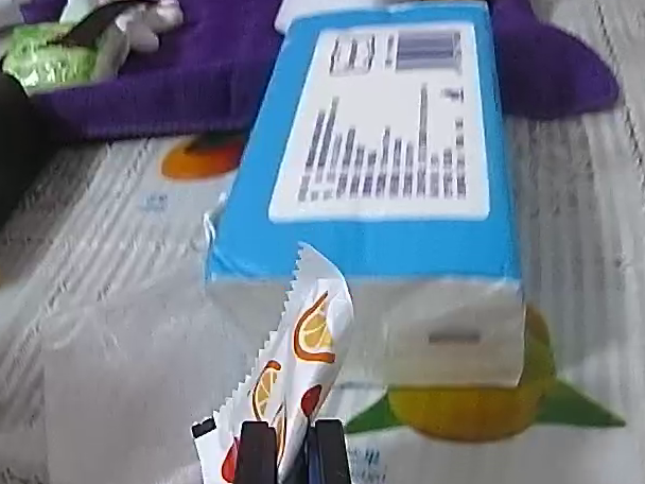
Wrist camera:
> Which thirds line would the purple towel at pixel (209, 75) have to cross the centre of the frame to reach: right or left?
Right
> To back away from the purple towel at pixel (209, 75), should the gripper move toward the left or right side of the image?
Right
